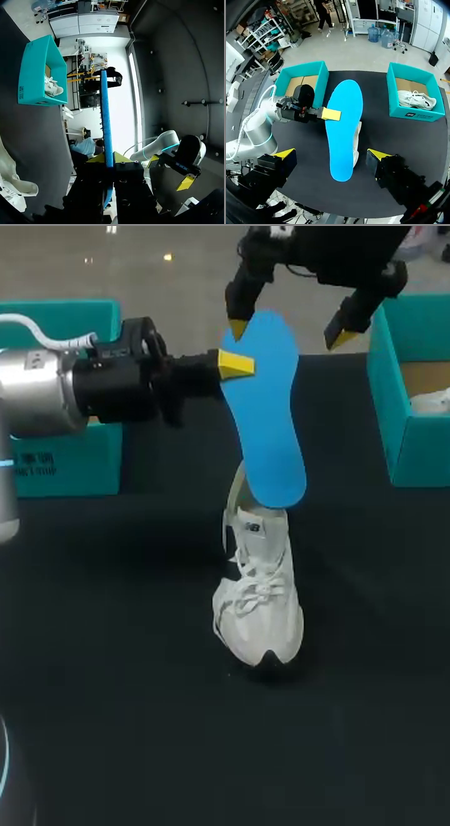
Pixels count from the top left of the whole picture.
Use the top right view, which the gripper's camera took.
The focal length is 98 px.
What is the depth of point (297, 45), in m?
2.409
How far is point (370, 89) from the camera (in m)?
0.571
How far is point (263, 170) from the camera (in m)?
0.055
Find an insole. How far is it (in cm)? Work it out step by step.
Location: (342, 126)
Edges: (325, 127), (355, 132)
Size in the image = √((355 − 325)² + (132 − 127)²) = 30 px
True size ≈ 7.1 cm
Distance from the camera = focal length × true size / size in the image = 98 × 7.1 / 30 = 23.2 cm
